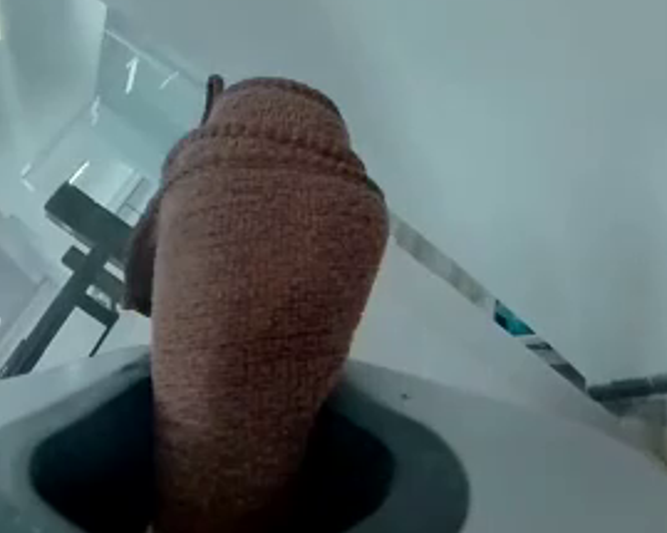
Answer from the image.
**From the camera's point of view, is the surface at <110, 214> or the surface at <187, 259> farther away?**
The surface at <110, 214>

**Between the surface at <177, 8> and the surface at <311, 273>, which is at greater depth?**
The surface at <177, 8>

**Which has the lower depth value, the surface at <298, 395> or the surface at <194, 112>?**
The surface at <298, 395>

